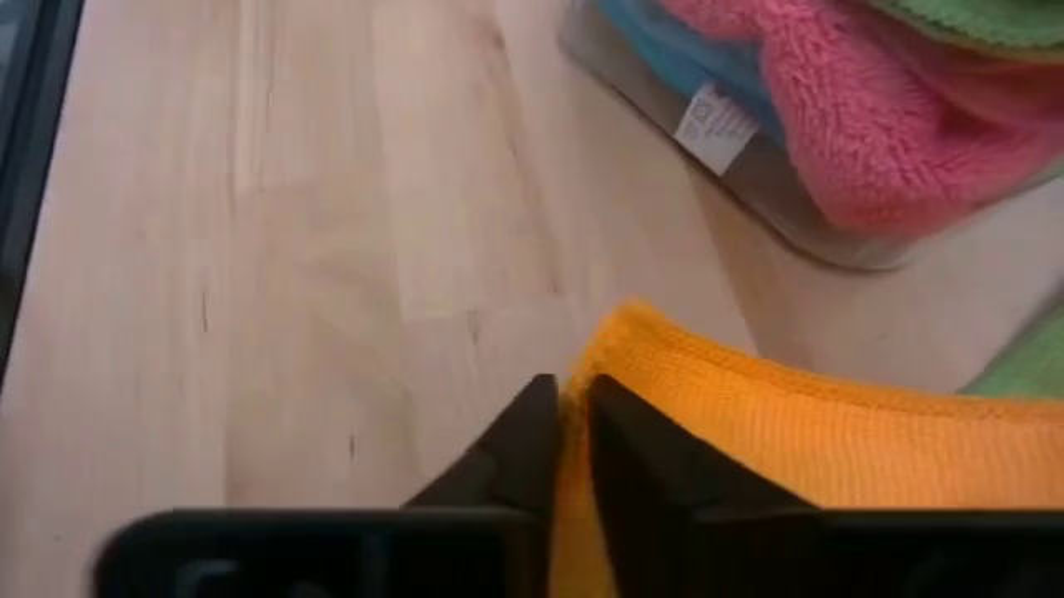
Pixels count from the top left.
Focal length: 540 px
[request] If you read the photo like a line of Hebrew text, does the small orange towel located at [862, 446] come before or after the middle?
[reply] Before
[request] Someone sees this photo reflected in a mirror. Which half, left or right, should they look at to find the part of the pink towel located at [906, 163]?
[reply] Left
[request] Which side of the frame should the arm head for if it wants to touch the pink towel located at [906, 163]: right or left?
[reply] Right
